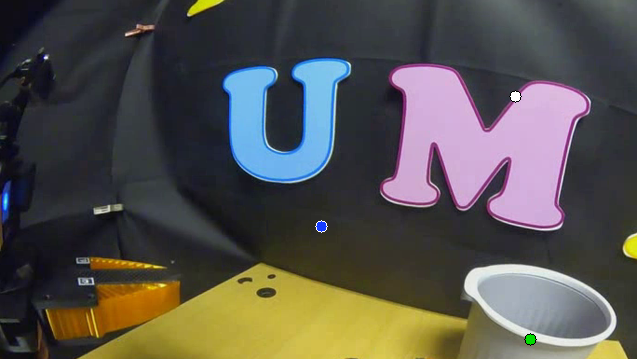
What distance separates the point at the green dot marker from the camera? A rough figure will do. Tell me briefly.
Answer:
Estimated at 21 cm.
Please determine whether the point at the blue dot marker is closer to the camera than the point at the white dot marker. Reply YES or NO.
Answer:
NO
